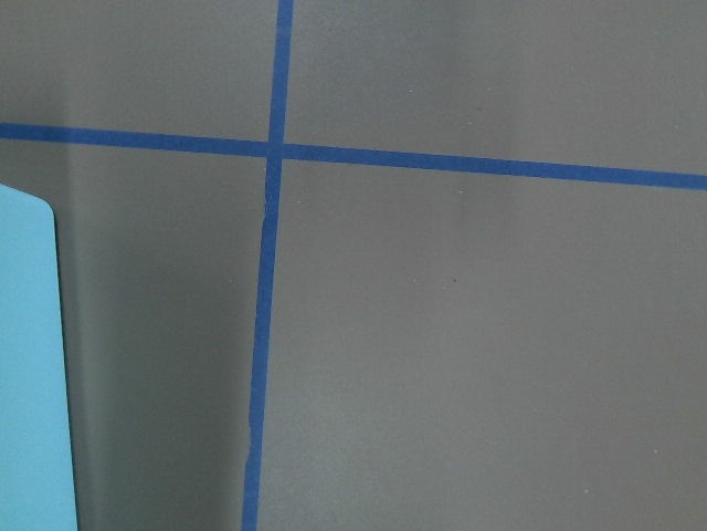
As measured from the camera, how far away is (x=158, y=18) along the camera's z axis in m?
0.335

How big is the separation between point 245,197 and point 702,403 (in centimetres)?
34.7

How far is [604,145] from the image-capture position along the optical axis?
34.8cm

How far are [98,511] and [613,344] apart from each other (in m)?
0.368

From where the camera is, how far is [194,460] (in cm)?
34.3

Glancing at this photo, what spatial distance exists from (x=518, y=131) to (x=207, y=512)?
1.094ft

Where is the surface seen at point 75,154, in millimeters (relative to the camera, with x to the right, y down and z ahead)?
(-183, -72, 335)

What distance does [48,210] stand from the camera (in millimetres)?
324

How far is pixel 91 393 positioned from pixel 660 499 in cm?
39.9

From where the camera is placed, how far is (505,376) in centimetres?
35.0

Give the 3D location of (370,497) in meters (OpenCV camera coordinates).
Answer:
(0.012, 0.160, 0.349)

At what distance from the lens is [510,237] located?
34.8cm

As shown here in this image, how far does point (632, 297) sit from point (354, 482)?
230 mm

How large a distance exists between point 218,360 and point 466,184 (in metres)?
0.205

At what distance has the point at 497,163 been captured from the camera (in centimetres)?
34.6

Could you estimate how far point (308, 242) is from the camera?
34.3cm

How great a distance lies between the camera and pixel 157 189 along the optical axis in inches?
13.29

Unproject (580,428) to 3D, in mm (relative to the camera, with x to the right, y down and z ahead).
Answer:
(157, 114, 353)
